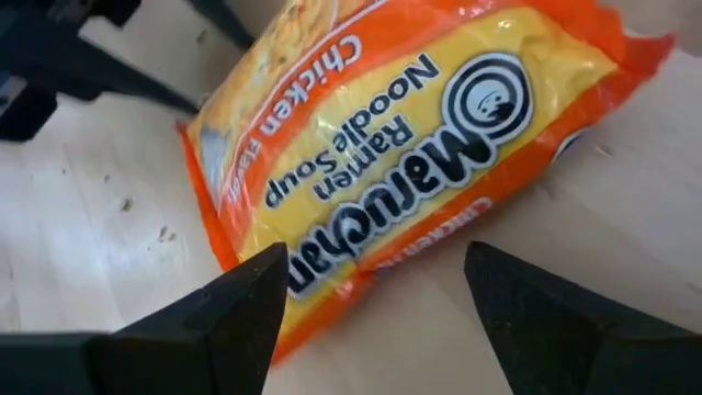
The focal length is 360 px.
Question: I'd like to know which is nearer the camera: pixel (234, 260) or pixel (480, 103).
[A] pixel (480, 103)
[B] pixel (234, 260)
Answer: [A] pixel (480, 103)

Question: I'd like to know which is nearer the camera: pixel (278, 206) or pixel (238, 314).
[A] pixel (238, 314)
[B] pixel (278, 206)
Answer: [A] pixel (238, 314)

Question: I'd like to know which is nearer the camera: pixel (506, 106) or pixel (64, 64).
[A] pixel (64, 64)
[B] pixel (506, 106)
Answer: [B] pixel (506, 106)

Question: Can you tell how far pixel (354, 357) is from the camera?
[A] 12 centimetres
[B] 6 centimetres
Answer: [A] 12 centimetres

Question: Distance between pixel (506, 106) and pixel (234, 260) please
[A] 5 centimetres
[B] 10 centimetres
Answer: [B] 10 centimetres

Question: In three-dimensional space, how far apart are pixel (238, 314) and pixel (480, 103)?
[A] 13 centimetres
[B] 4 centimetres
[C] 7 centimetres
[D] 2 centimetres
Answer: [C] 7 centimetres

